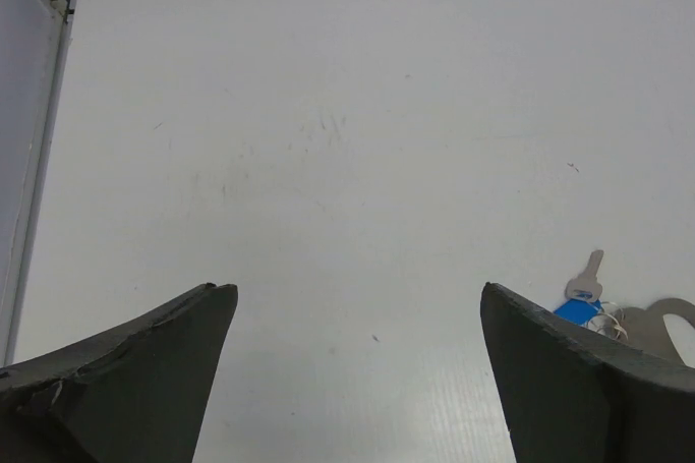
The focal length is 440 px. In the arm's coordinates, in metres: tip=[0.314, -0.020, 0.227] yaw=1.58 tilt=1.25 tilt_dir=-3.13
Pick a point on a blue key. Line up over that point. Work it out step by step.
Blue key: at (581, 307)
Where the gripper would land: (357, 362)
Gap right in the image ~ 0.177 m
Gap up in the image ~ 0.041 m
Image right, in the arm's axes = (cos(yaw), sin(yaw)) = (cos(1.58), sin(1.58)) = (-0.009, 1.000)
Image up, in the arm's axes = (-sin(yaw), cos(yaw)) = (-1.000, -0.009)
Move = gap right * image right + gap up * image up = 0.177 * (-0.009, 1.000) + 0.041 * (-1.000, -0.009) = (-0.043, 0.177) m
Goal = tip + move = (0.314, -0.020) + (-0.043, 0.177) = (0.271, 0.157) m
Distance to move = sqrt((-0.043)**2 + 0.177**2) = 0.182 m
Already lined up (within 0.02 m)? 0.182 >= 0.02, so no
